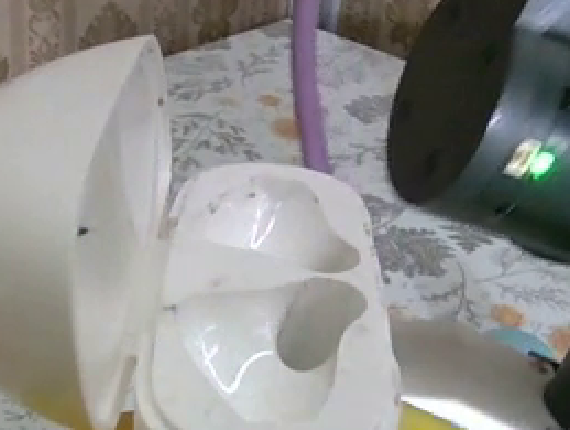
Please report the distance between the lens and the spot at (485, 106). 17.5 centimetres
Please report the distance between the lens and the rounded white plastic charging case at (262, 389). 6.8 centimetres
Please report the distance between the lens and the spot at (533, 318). 51.5 centimetres
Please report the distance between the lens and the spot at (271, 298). 7.3 centimetres
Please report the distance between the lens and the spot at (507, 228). 18.9 centimetres
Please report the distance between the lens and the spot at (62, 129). 6.2 centimetres
